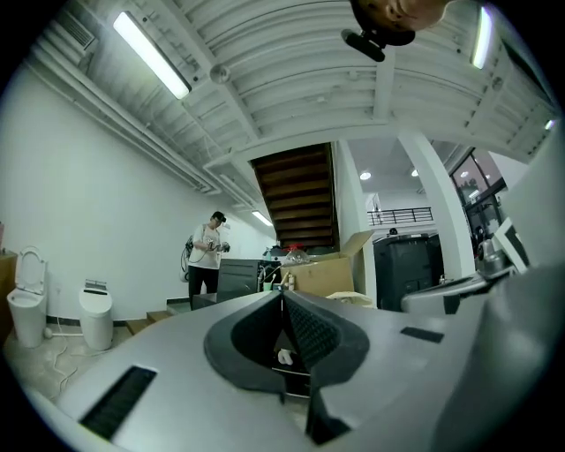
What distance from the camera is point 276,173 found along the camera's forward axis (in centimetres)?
223.3

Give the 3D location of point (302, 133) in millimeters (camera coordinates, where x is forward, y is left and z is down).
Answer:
(1487, -271, -1177)

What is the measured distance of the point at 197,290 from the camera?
160.6 cm

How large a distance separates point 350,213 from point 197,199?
2.817 metres

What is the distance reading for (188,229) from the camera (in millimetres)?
2281

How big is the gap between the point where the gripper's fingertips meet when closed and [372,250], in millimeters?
1246

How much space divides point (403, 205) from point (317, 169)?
233.06 inches

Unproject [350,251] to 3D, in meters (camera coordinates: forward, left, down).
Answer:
(0.997, -0.557, 0.204)

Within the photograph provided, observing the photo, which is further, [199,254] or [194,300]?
[199,254]

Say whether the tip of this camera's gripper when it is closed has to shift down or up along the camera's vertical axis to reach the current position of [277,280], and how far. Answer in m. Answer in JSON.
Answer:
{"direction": "down", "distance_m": 0.387}

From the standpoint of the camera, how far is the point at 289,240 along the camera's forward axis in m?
3.229

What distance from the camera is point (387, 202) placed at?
5.253 metres

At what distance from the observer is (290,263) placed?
3.838 ft

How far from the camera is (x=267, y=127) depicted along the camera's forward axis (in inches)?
64.76

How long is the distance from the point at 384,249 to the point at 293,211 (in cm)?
184.4

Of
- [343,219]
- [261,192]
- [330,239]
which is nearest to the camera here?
[343,219]

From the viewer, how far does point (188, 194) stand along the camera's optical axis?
2.301 metres

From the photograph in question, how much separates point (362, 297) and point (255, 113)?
2.145 meters

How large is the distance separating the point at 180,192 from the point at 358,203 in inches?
112.30

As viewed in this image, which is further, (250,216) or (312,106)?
(250,216)

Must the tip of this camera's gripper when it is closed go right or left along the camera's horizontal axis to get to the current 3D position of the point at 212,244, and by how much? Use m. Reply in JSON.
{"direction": "left", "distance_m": 0.945}

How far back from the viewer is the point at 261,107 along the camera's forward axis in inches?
53.24

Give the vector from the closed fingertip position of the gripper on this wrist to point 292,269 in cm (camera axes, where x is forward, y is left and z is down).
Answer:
(90.0, -8.3, 28.9)

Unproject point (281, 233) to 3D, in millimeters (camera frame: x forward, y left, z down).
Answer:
(3136, -2, 178)

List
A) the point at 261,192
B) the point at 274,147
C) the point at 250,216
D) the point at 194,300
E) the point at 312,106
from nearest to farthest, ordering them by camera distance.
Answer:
1. the point at 194,300
2. the point at 312,106
3. the point at 274,147
4. the point at 261,192
5. the point at 250,216

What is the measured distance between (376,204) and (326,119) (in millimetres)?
5458

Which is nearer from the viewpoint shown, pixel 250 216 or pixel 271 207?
pixel 271 207
